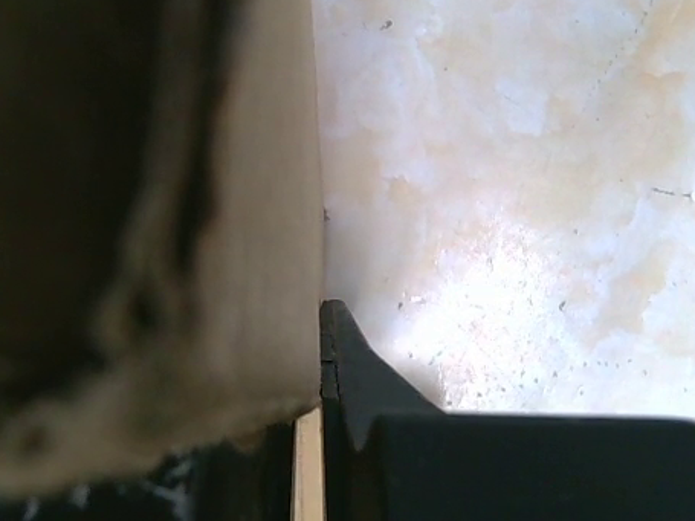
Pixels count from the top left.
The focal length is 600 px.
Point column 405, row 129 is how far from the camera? around 19.1cm
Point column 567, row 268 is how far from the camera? around 19.8cm
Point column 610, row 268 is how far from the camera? around 19.8cm
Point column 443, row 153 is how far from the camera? around 19.2cm
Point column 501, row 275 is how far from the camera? around 20.0cm
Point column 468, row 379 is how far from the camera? around 20.7cm
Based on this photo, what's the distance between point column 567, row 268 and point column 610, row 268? around 1.4cm
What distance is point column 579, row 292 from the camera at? around 20.0cm
